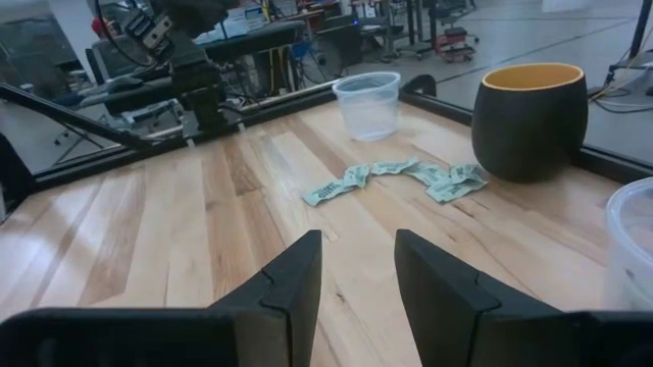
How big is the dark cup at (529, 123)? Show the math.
Physical size ≈ 12.7 cm
Endpoints: (529, 64), (529, 180)
Apparent size = 180 − 64 = 116 px
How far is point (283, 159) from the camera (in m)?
0.525
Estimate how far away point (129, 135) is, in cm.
64.5
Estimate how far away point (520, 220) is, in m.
0.307
